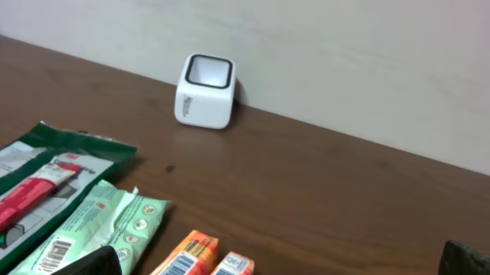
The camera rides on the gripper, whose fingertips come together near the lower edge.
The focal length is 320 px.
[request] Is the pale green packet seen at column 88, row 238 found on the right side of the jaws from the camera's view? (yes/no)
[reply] No.
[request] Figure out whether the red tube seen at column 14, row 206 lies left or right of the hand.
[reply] Left!
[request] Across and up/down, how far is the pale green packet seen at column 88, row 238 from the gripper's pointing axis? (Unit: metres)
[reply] It's 0.153 metres left and 0.096 metres down in the gripper's frame.
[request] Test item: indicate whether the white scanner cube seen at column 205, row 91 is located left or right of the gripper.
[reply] My answer: left.
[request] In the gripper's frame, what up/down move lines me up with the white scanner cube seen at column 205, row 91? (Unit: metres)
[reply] It's 0.040 metres down.
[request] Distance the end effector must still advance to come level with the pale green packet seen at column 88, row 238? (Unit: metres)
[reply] Something like 0.133 metres.
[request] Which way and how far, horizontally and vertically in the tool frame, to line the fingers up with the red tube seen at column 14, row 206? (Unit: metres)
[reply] The in-plane displacement from the gripper axis to the red tube seen at column 14, row 206 amounts to 0.225 metres left and 0.080 metres down.
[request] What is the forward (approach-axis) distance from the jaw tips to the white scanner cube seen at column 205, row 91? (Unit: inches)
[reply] Roughly 16.3 inches.
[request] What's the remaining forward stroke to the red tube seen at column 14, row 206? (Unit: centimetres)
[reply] About 15.4 centimetres, forward only.
